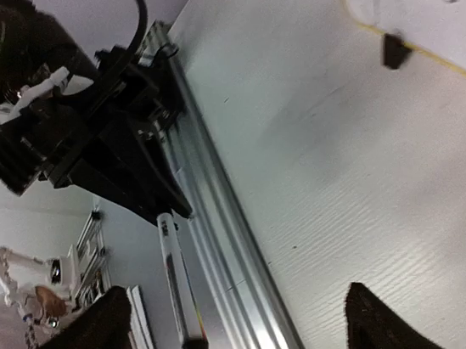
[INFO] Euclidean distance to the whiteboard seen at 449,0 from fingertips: 20.5 cm.
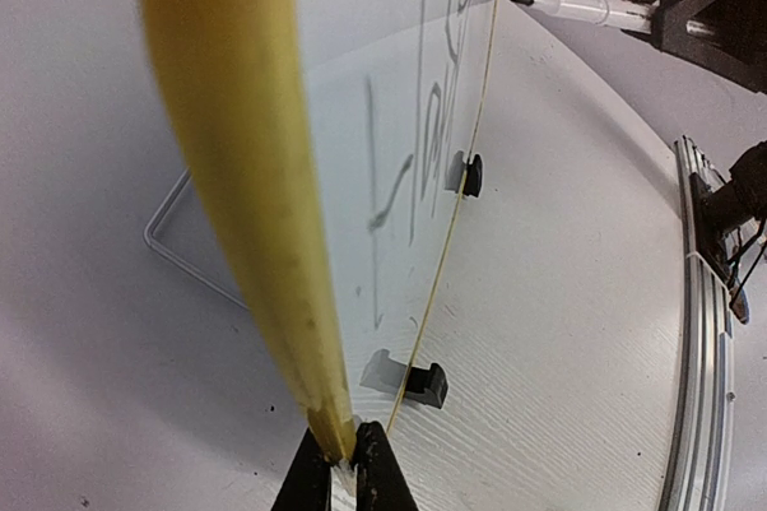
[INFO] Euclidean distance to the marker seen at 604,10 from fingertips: 13.5 cm.
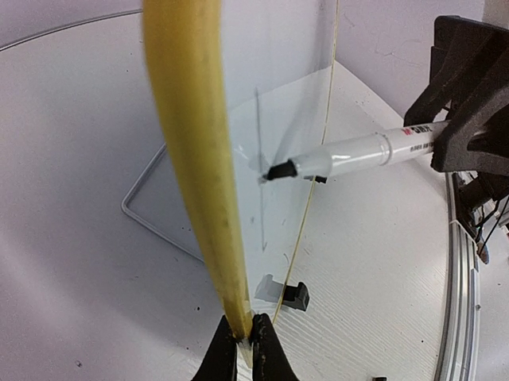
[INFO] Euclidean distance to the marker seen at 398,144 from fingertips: 8.1 cm.
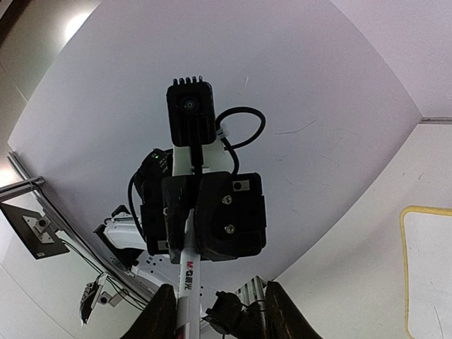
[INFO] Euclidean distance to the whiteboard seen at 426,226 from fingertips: 22.7 cm.
